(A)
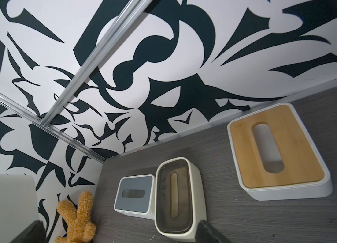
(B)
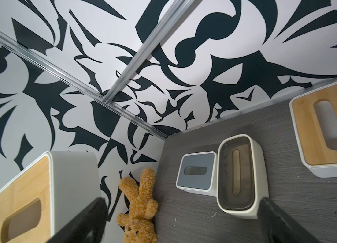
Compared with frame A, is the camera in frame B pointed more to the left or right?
Left

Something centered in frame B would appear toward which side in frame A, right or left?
Left

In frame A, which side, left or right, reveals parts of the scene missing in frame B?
Right

